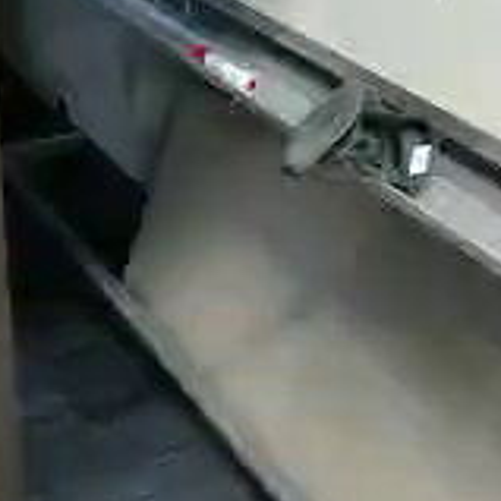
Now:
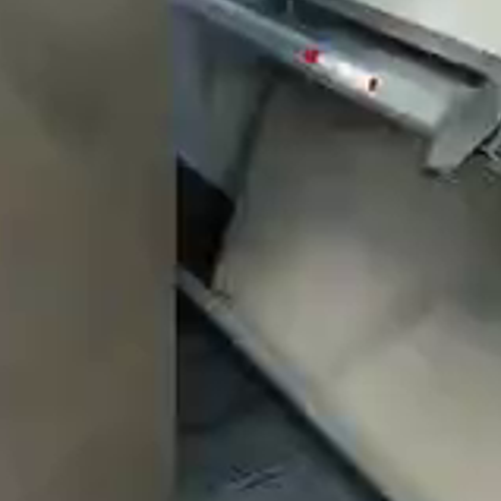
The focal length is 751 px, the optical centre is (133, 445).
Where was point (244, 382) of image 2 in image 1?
[144, 372]
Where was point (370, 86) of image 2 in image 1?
[249, 86]
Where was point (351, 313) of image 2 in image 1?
[244, 309]
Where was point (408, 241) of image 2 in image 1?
[295, 241]
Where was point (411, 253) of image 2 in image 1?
[297, 253]
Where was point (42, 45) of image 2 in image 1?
out of view
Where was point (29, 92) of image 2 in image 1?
out of view
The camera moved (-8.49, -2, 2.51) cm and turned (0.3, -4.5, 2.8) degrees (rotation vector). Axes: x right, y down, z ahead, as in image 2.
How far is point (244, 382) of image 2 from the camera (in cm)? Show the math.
Match in image 1: (144, 372)
Lens distortion: small
With the camera's turn undone = (144, 372) rotated by (-0.3, 4.5, -2.8) degrees = (200, 374)
Parallax in x = 200 - 244 = -44 px
Pixels from centre = 200 - 133 = 67 px
Depth = (focal length * move right - pixels from centre * move ahead) / parallax = (751 * (-8.49) - 67 * 2.51) / (-44) = (-6375.99 - 168.17) / (-44) = -6544.16 / (-44) = 148.7 cm
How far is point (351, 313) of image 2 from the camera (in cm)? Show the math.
Match in image 1: (244, 309)
Lens distortion: small
With the camera's turn undone = (244, 309) rotated by (-0.3, 4.5, -2.8) degrees = (298, 304)
Parallax in x = 298 - 351 = -53 px
Pixels from centre = 298 - 133 = 165 px
Depth = (focal length * move right - pixels from centre * move ahead) / parallax = (751 * (-8.49) - 165 * 2.51) / (-53) = (-6375.99 - 414.15) / (-53) = -6790.14 / (-53) = 128.1 cm
